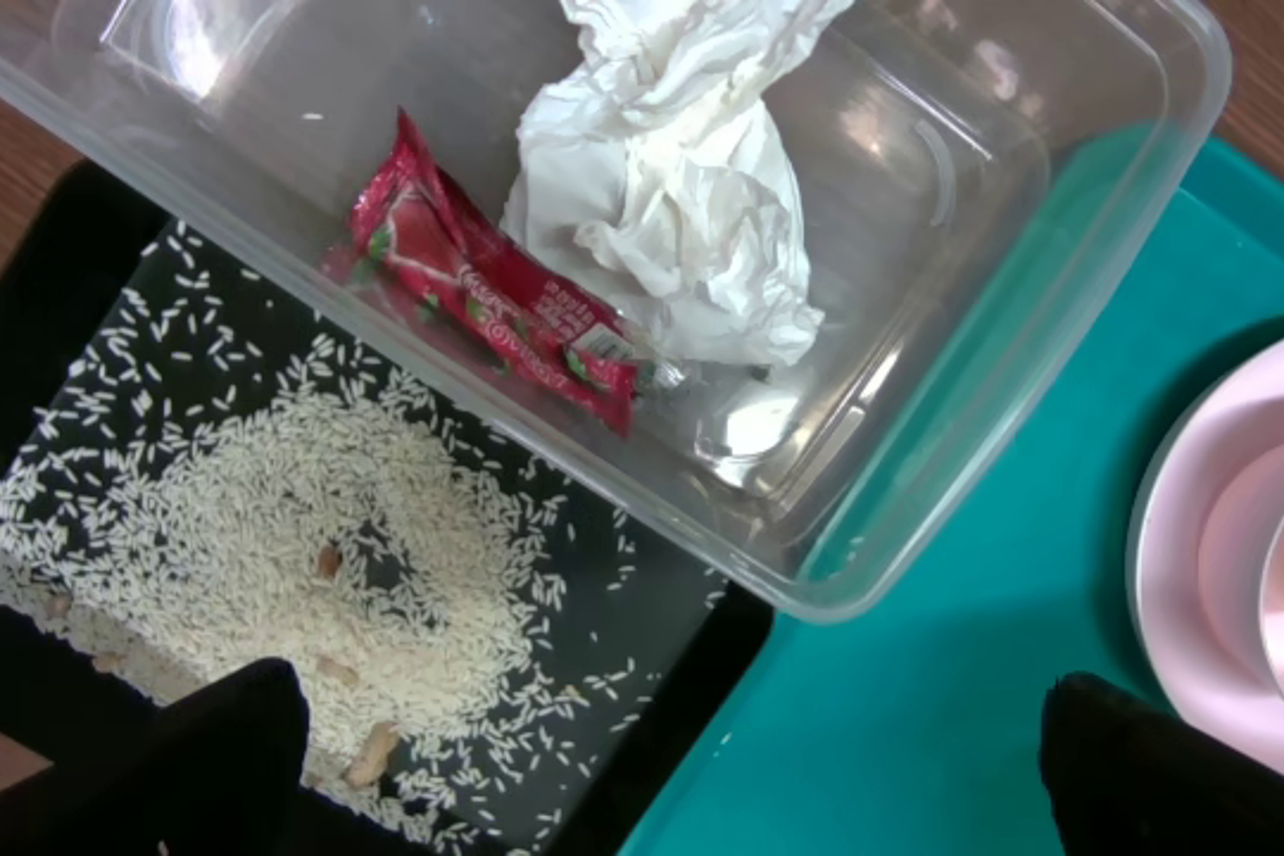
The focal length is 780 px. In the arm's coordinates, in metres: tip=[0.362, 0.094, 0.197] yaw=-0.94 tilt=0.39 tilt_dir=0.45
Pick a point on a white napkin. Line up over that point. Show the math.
White napkin: at (664, 193)
Spot straight below the gripper: (645, 531)
Error right in the image ≈ 0.007 m
Error up in the image ≈ 0.100 m
Image right, in the arm's axes = (cos(yaw), sin(yaw)) = (cos(-0.94), sin(-0.94)) = (0.590, -0.808)
Image up, in the arm's axes = (-sin(yaw), cos(yaw)) = (0.808, 0.590)
Move = error right × image right + error up × image up = 0.007 × (0.590, -0.808) + 0.100 × (0.808, 0.590) = (0.085, 0.053) m
Target = tip + move = (0.362, 0.094) + (0.085, 0.053) = (0.447, 0.147) m
Distance to move = √(0.085² + 0.053²) = 0.100 m
Lined up to begin with (within 0.02 m)? 0.100 ≥ 0.02, so no
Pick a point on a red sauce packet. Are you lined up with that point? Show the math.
Red sauce packet: at (498, 272)
Spot straight below the gripper: (645, 531)
Error right in the image ≈ -0.048 m
Error up in the image ≈ 0.075 m
Image right, in the arm's axes = (cos(yaw), sin(yaw)) = (cos(-0.94), sin(-0.94)) = (0.590, -0.808)
Image up, in the arm's axes = (-sin(yaw), cos(yaw)) = (0.808, 0.590)
Move = error right × image right + error up × image up = -0.048 × (0.590, -0.808) + 0.075 × (0.808, 0.590) = (0.032, 0.083) m
Target = tip + move = (0.362, 0.094) + (0.032, 0.083) = (0.394, 0.177) m
Distance to move = √(0.032² + 0.083²) = 0.089 m
Lined up (within 0.02 m)? 0.089 ≥ 0.02, so no
